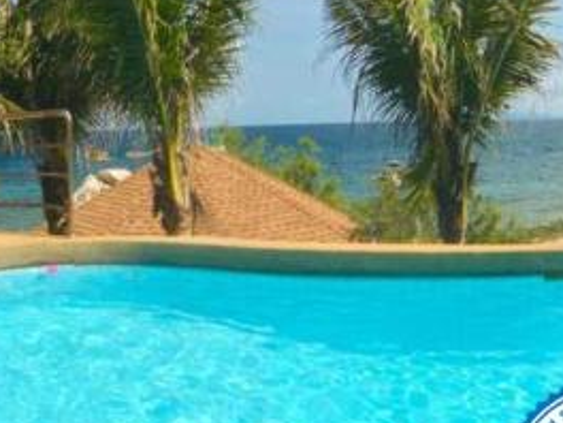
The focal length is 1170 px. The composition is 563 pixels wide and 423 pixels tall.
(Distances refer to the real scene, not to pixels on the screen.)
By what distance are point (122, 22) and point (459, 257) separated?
5.02m

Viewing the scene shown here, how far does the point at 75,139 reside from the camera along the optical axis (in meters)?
14.9

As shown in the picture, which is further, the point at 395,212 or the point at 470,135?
the point at 395,212

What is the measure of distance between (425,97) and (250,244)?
2653 mm

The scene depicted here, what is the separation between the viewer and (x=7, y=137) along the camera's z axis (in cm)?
1403

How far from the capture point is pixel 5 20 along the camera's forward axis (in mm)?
15300

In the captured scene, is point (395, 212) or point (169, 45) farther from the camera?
point (395, 212)

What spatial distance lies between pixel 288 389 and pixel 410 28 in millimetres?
6167

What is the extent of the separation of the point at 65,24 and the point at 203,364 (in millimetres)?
7180

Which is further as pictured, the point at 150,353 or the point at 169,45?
the point at 169,45

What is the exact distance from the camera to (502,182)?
174 ft

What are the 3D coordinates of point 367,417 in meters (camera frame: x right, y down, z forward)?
(0.44, 1.05, 6.07)

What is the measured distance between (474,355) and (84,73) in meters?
8.41

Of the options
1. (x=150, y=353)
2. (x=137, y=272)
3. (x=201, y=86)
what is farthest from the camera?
(x=201, y=86)

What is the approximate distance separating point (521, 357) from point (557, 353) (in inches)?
9.7

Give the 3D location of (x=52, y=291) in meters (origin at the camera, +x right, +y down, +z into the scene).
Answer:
(-1.84, 0.67, 10.76)

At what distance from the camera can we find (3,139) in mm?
14585

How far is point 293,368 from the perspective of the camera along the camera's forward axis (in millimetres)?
7371

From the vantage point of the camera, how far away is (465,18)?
40.7ft

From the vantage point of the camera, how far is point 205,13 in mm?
13232

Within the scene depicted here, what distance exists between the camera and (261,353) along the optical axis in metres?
7.87

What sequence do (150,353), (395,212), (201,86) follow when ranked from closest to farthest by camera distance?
(150,353) → (201,86) → (395,212)

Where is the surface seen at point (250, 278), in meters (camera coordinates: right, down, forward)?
(-0.23, 0.59, 10.65)
